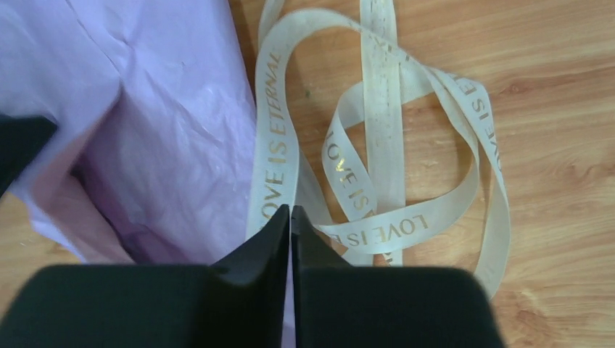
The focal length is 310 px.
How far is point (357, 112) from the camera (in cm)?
19.8
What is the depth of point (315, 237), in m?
0.10
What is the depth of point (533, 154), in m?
0.18
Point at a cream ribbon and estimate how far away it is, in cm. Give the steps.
Pixel: (387, 226)
Opposite edges: (257, 137), (498, 151)
Size in pixels = sqrt((498 - 257)**2 + (151 - 137)**2) = 241 px
True size ~ 13.5 cm
Depth = focal length * true size / size in pixels = 310 * 13.5 / 241 = 17.4 cm
